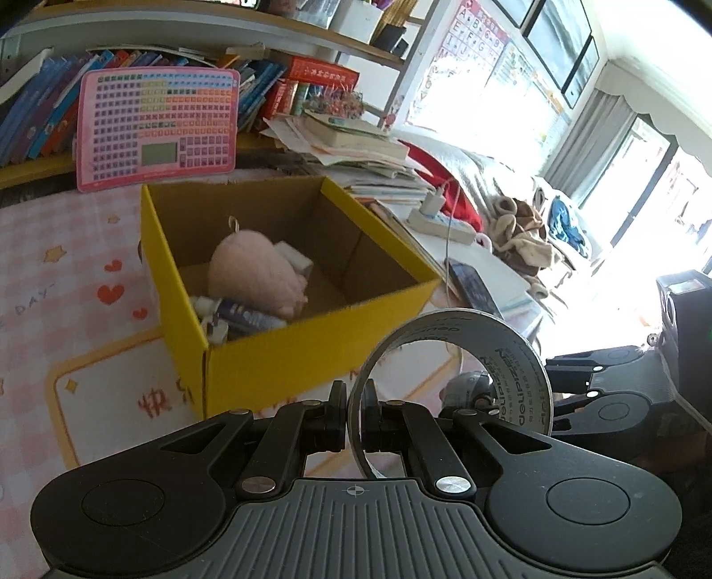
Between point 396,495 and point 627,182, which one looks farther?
point 627,182

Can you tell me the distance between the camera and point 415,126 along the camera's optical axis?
1.294 m

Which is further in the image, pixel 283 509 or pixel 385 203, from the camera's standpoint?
pixel 385 203

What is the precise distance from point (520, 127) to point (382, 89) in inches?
59.73

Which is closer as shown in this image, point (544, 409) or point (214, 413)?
point (544, 409)

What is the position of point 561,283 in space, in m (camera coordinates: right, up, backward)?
(1.219, 0.141, -1.718)

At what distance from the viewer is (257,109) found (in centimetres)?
63.6

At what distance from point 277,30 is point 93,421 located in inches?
30.50

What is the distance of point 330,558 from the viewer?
0.136 ft

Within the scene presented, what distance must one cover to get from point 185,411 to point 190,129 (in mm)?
506

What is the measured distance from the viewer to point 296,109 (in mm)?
745

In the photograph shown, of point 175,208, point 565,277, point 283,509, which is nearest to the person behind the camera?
point 283,509

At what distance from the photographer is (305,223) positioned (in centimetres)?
45.0

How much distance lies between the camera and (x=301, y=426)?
0.087 m

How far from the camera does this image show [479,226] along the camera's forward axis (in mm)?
1237

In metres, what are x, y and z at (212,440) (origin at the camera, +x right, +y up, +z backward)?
(-0.037, -0.034, -0.074)

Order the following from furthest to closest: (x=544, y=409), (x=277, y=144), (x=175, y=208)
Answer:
(x=277, y=144) → (x=175, y=208) → (x=544, y=409)

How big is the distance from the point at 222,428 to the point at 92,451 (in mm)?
220

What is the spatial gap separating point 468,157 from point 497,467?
5.479ft

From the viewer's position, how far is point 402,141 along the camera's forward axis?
1.067 m

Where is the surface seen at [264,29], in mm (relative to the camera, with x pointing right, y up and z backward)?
(-201, 604, -513)

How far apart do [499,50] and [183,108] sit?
1570 millimetres

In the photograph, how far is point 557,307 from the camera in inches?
61.06
